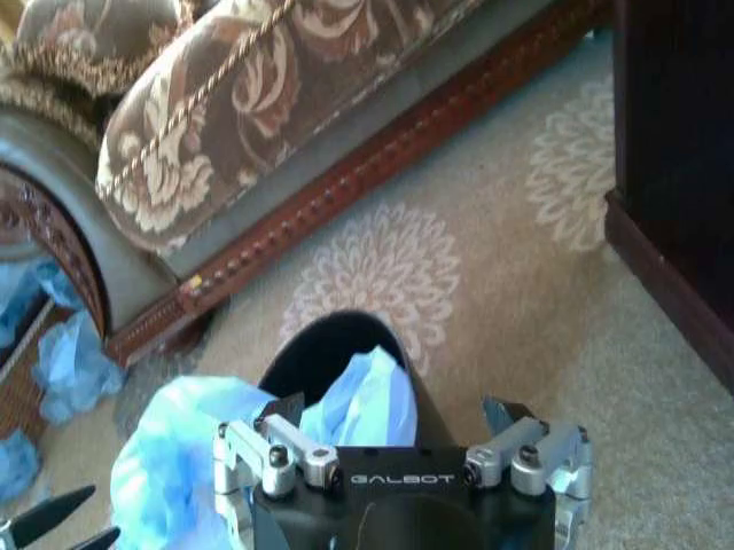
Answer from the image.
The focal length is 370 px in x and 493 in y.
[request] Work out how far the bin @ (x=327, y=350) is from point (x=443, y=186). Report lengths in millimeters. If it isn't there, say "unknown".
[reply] approximately 532 mm
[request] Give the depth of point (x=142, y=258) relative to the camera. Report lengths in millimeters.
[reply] approximately 858 mm
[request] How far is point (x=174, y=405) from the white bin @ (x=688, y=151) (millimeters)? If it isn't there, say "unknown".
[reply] unknown
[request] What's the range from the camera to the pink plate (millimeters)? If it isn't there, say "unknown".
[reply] unknown
